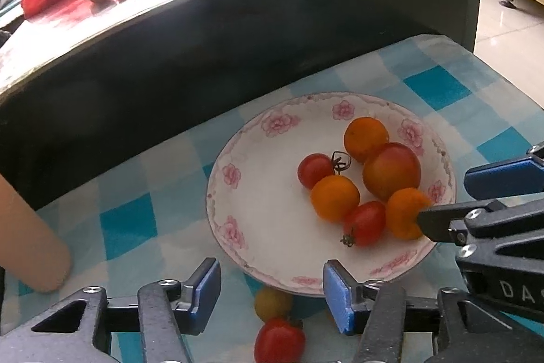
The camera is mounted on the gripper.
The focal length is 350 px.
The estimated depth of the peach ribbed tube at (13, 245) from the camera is eight inches.
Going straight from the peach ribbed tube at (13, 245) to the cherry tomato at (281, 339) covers eight inches.
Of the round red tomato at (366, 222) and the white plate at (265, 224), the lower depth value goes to the round red tomato.
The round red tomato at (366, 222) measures one inch across.
